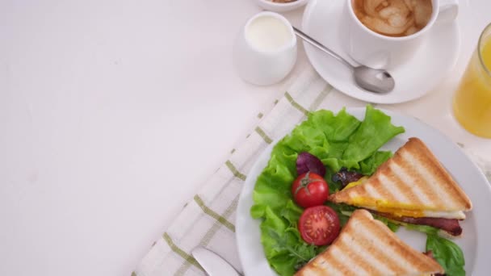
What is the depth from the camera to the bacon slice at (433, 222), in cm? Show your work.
Edge pixels: (374, 211), (461, 234)
True size across the line of sight ≈ 8.2 cm
Apparent size = √((461 - 374)² + (234 - 211)²) = 90 px
Focal length ≈ 870 px
Distance from the camera = focal length × true size / apparent size = 870 × 8.2 / 90 = 79.3 cm
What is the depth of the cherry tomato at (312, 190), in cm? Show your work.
Edge pixels: (291, 190), (329, 190)
True size across the line of sight ≈ 3.5 cm
Apparent size = 329 - 291 = 38 px
Distance from the camera = focal length × true size / apparent size = 870 × 3.5 / 38 = 80.1 cm
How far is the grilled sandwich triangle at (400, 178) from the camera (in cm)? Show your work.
Edge pixels: (329, 197), (468, 197)
True size across the line of sight ≈ 12.9 cm
Apparent size = 468 - 329 = 139 px
Distance from the camera = focal length × true size / apparent size = 870 × 12.9 / 139 = 80.7 cm
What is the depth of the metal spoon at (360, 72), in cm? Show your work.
Edge pixels: (295, 33), (394, 82)
True size across the line of sight ≈ 10.9 cm
Apparent size = √((394 - 295)² + (82 - 33)²) = 110 px
Distance from the camera = focal length × true size / apparent size = 870 × 10.9 / 110 = 86.2 cm
